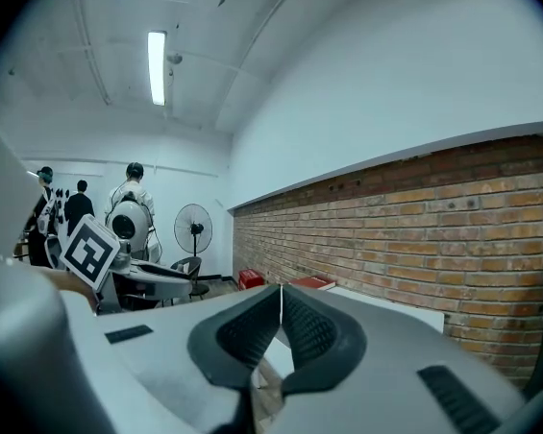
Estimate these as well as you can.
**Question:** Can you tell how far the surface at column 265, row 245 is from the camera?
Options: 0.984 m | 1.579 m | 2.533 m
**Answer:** 1.579 m

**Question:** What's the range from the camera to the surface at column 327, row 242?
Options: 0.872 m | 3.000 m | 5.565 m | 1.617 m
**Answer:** 0.872 m

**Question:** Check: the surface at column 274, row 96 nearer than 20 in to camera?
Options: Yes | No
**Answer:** No

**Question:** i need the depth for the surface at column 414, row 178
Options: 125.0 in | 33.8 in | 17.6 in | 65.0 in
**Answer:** 17.6 in

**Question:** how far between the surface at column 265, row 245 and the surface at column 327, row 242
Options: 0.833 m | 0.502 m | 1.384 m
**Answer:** 0.833 m

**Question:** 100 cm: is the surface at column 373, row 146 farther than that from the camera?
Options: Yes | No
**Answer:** No

